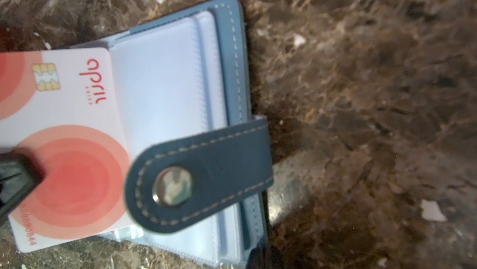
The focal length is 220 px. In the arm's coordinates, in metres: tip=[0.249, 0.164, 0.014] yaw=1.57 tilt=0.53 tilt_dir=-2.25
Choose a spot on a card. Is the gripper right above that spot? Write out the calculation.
Card: at (43, 95)
Going straight down, the gripper lands at: (263, 252)
Offset right in the picture ~ -0.097 m
Offset up in the picture ~ 0.065 m
Picture right, in the arm's axes = (cos(yaw), sin(yaw)) = (cos(1.57), sin(1.57)) = (0.001, 1.000)
Picture up, in the arm's axes = (-sin(yaw), cos(yaw)) = (-1.000, 0.001)
Move = offset right * picture right + offset up * picture up = -0.097 * (0.001, 1.000) + 0.065 * (-1.000, 0.001) = (-0.065, -0.097) m
New position = tip + move = (0.249, 0.164) + (-0.065, -0.097) = (0.184, 0.067) m
Distance to move = sqrt((-0.065)**2 + (-0.097)**2) = 0.117 m
Lined up (within 0.02 m)? 0.117 >= 0.02, so no
